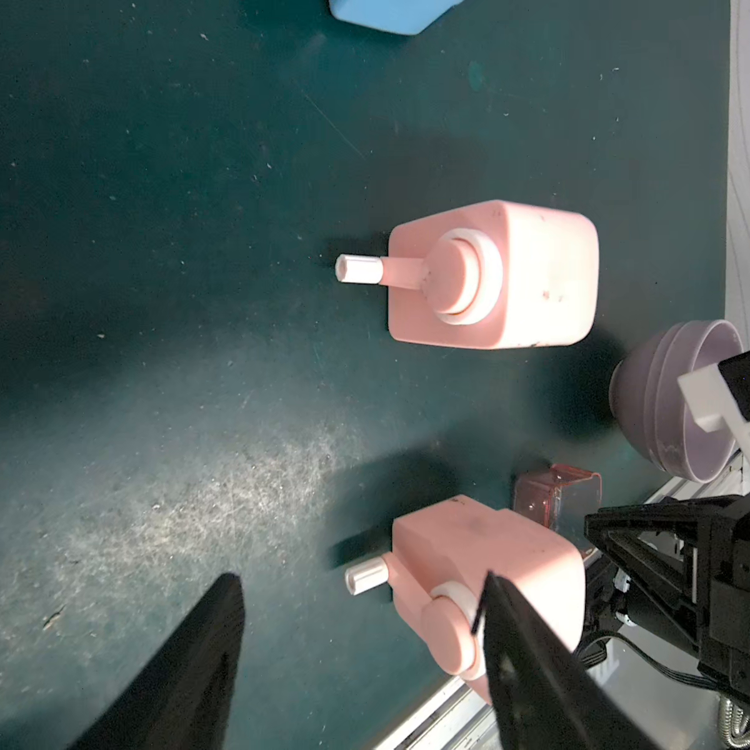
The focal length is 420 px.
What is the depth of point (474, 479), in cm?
26.5
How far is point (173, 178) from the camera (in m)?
0.159
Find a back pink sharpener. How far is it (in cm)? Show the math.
Location: (458, 540)
Endpoints: (428, 647), (533, 521)
Apparent size = sqrt((533 - 428)^2 + (647 - 521)^2) = 164 px
Actual size: about 7.7 cm
Distance from the camera = focal length * actual size / apparent size = 420 * 7.7 / 164 = 19.7 cm
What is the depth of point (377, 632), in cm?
23.3
